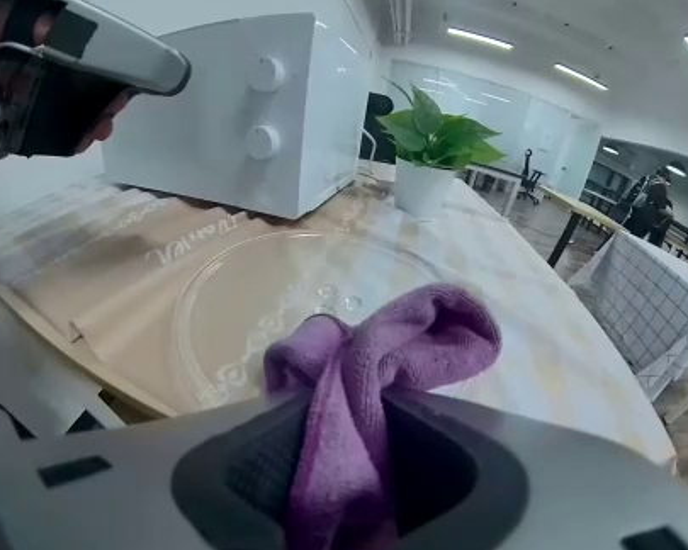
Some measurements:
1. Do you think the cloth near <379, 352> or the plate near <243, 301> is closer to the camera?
The cloth.
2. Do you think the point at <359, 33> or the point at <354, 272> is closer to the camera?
The point at <354, 272>.
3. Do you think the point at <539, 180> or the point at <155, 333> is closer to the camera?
The point at <155, 333>.
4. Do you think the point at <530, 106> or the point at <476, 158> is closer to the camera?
The point at <476, 158>.
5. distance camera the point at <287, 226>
34.0cm.
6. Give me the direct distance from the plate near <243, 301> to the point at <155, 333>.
7.4cm.
